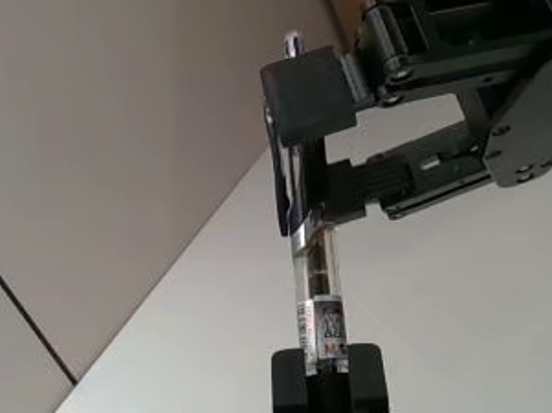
The pen at (318, 303) vs pixel (459, 279): is the first one farther from the camera? Format: JSON
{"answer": false}
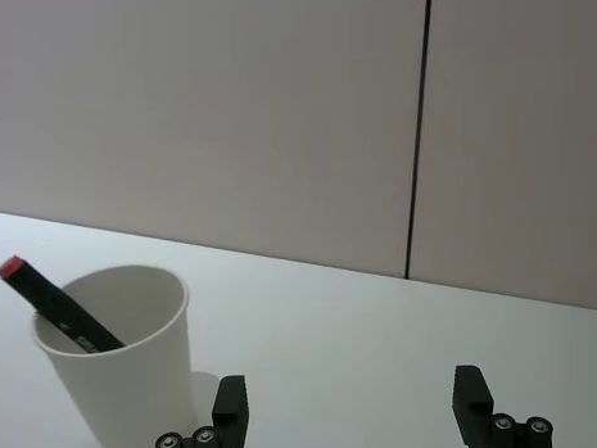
Pixel (279, 118) vs the red cap at (12, 267): is the first one farther from the camera? Format: JSON
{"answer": true}
